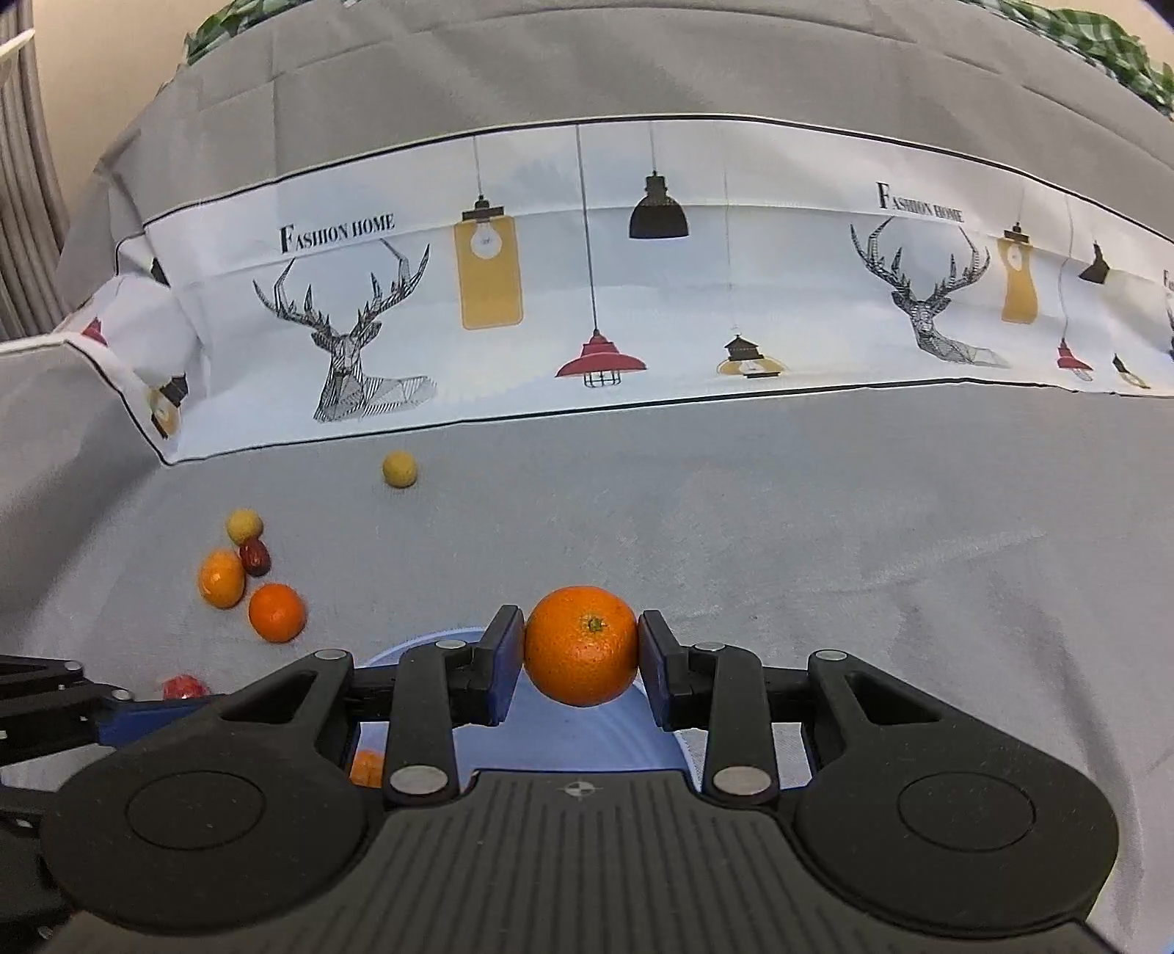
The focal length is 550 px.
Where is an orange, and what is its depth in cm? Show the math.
Position in the image: (580, 634)
Edges: (580, 586), (580, 706)
Size in the image = 706 - 586 = 120 px
Physical size ~ 3.2 cm
Distance = focal length * physical size / size in the image = 550 * 3.2 / 120 = 14.7 cm
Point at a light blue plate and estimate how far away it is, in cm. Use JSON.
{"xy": [544, 733], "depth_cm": 25.2}
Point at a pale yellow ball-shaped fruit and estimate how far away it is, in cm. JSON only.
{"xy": [401, 472], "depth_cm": 39.0}
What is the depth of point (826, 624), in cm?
28.6
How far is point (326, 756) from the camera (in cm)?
6.4
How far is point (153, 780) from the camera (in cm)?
4.2
